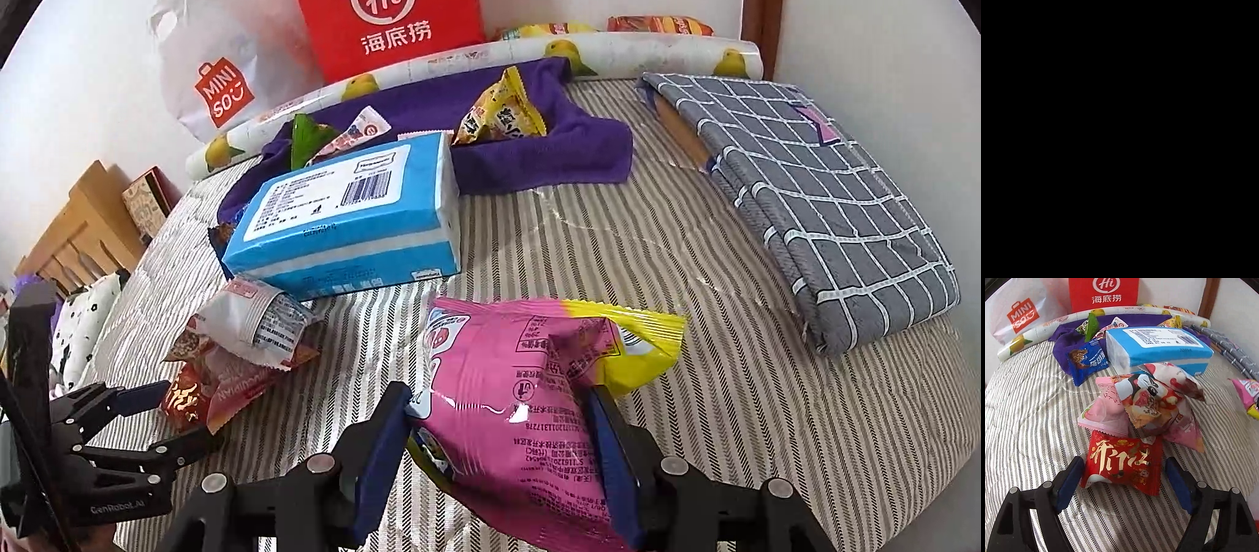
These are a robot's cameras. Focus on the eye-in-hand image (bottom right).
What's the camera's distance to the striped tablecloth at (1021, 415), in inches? I'd estimate 5.8 inches.
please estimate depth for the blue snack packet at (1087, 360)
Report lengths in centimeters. Its depth is about 16.6 centimeters.
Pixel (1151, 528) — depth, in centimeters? I'd say 8.1 centimeters.
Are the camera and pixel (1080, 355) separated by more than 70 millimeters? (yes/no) yes
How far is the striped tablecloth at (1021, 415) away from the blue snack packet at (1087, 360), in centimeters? Somewhere around 12.4 centimeters.
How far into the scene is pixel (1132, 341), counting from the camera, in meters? Its depth is about 0.135 meters.
